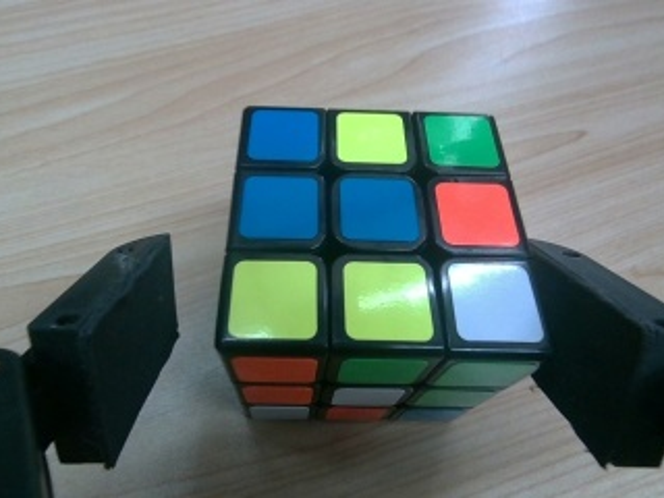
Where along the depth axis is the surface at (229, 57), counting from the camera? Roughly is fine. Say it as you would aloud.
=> Nineteen centimetres
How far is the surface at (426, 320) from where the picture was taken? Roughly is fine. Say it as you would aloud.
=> Seven centimetres
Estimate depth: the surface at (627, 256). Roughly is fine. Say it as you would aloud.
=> Fifteen centimetres
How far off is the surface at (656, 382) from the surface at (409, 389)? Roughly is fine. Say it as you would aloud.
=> Four centimetres
